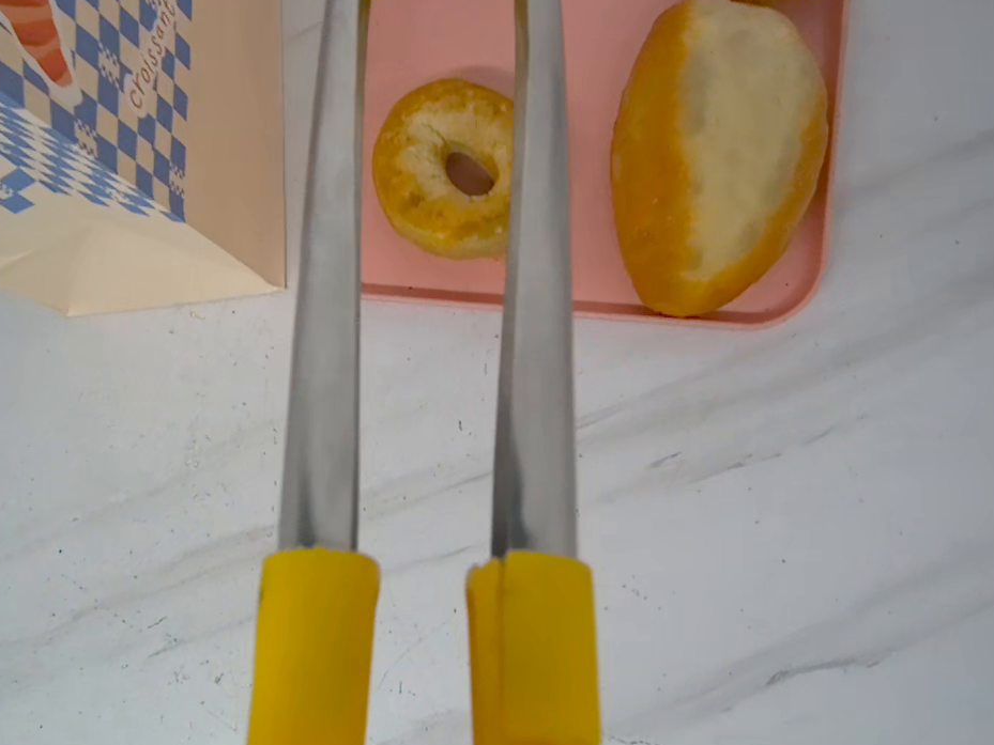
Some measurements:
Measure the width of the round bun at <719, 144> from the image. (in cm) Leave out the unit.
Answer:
9.1
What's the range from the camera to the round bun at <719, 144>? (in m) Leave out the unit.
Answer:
0.313
